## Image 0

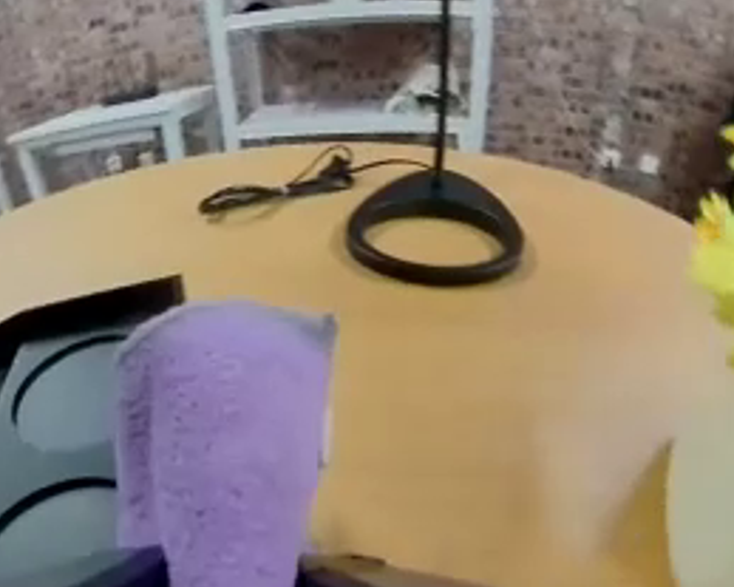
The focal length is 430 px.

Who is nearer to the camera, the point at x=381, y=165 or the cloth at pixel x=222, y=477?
The cloth at pixel x=222, y=477

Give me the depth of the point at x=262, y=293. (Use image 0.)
29.5 cm

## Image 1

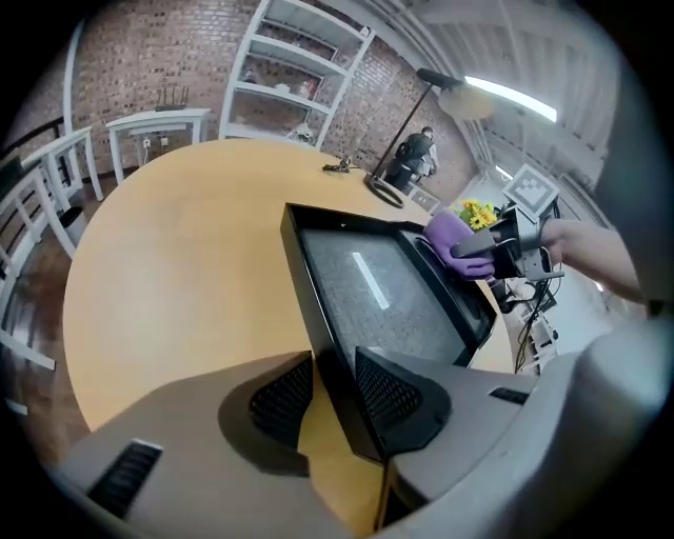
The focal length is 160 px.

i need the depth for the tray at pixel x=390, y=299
17.0 cm

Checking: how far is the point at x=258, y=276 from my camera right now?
13.7 cm

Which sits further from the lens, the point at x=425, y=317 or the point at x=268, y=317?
The point at x=425, y=317

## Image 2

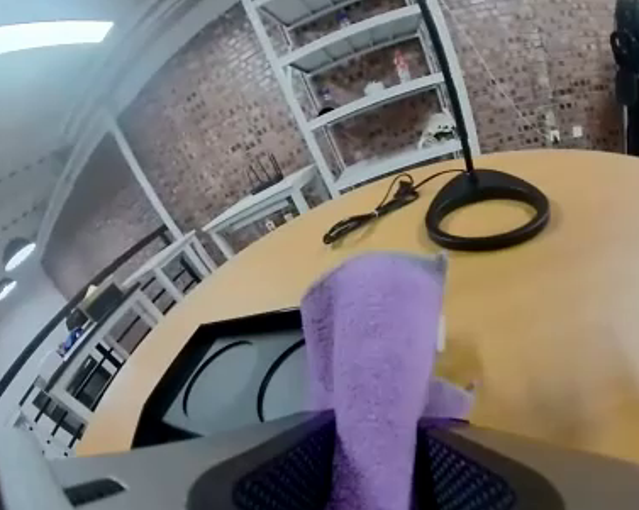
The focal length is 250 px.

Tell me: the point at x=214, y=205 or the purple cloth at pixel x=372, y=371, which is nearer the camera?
The purple cloth at pixel x=372, y=371

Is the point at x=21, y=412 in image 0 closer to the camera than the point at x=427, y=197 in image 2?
Yes

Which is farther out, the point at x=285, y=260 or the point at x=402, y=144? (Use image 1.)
The point at x=402, y=144

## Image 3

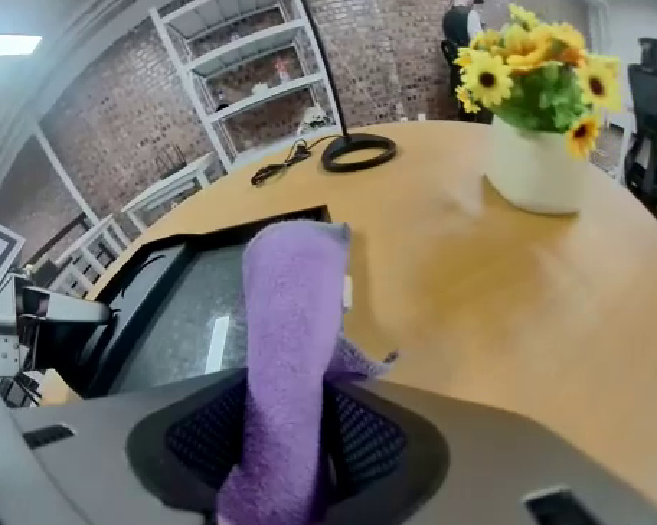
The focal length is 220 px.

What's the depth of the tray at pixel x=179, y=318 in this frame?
17.9 cm

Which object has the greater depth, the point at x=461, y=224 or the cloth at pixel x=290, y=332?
The point at x=461, y=224

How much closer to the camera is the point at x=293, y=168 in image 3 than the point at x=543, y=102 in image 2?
94.9 cm

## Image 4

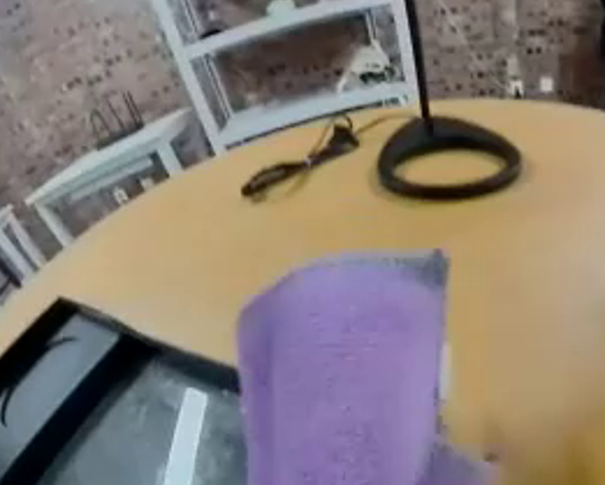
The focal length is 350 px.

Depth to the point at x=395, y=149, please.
38.3 cm

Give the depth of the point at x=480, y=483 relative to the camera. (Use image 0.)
17.5 cm

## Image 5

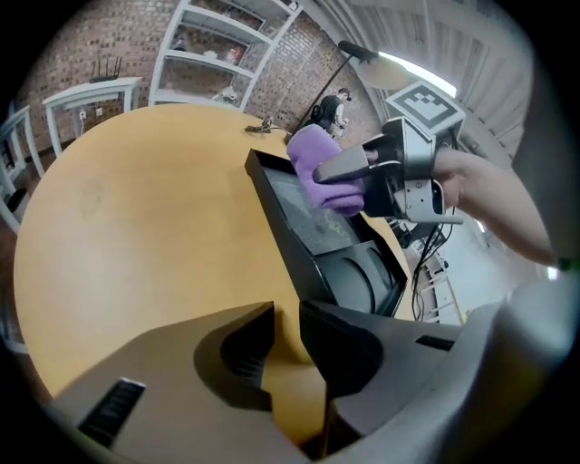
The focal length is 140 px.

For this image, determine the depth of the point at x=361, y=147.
12.7 cm

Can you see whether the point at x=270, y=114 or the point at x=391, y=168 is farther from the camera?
The point at x=270, y=114

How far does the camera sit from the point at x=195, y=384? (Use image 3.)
6.5 cm

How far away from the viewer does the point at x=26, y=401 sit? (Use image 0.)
15.9 cm

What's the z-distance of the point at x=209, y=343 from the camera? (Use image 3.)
14.9 cm

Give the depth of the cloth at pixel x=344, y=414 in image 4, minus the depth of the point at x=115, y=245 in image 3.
-196.7 cm

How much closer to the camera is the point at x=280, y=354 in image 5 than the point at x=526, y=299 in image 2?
4.8 cm

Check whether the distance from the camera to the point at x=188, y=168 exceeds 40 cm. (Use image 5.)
No

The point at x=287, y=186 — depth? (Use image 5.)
24.7 cm

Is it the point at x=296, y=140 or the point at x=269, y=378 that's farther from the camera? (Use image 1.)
The point at x=296, y=140

